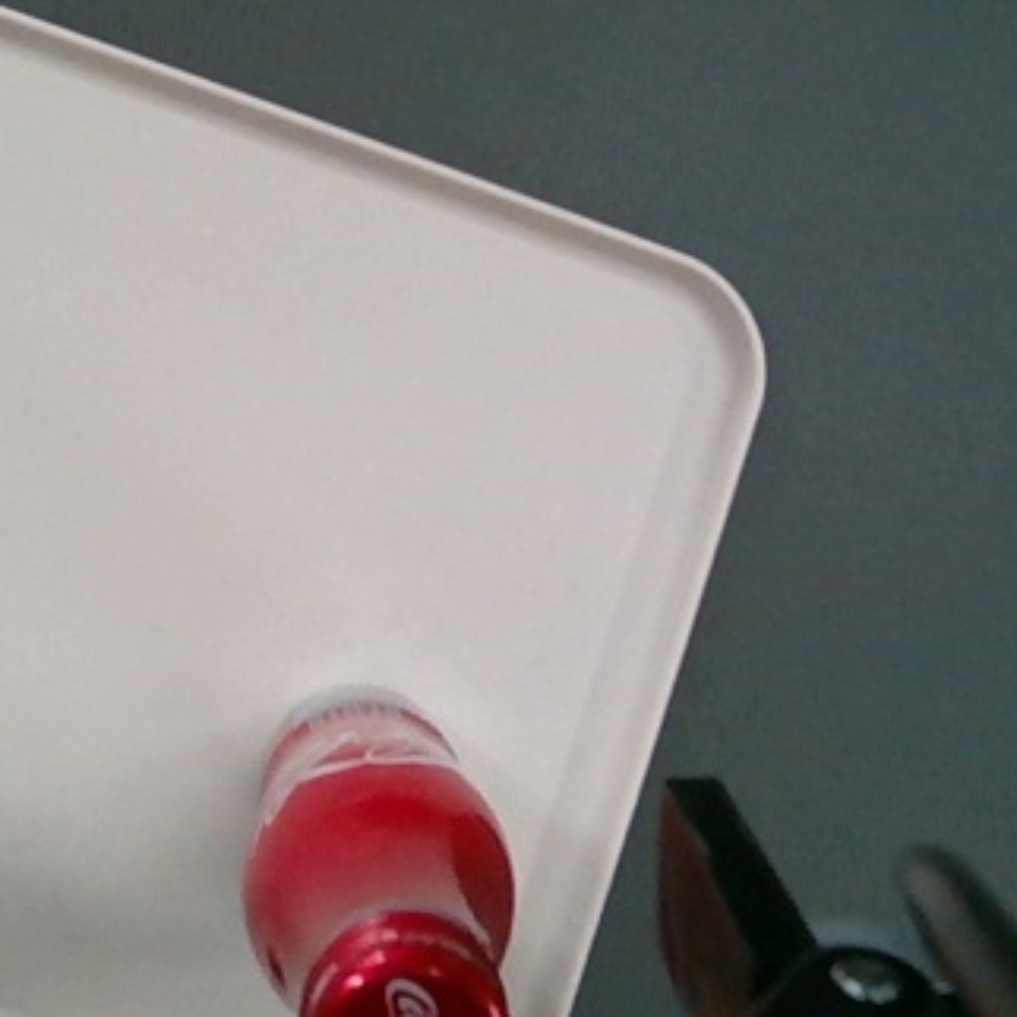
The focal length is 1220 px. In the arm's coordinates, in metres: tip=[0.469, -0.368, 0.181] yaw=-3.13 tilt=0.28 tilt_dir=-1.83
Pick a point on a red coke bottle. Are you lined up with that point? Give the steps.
Red coke bottle: at (380, 885)
Spot straight below the gripper: (283, 667)
Gap right in the image ≈ 0.015 m
Gap up in the image ≈ -0.023 m
Image right, in the arm's axes = (cos(yaw), sin(yaw)) = (cos(-3.13), sin(-3.13)) = (-1.000, -0.012)
Image up, in the arm's axes = (-sin(yaw), cos(yaw)) = (0.012, -1.000)
Move = gap right * image right + gap up * image up = 0.015 * (-1.000, -0.012) + (-0.023) * (0.012, -1.000) = (-0.015, 0.023) m
New position = tip + move = (0.469, -0.368) + (-0.015, 0.023) = (0.454, -0.345) m
Length of the move = sqrt((-0.015)^2 + 0.023^2) = 0.027 m
Lined up (within 0.02 m)? 0.027 >= 0.02, so no
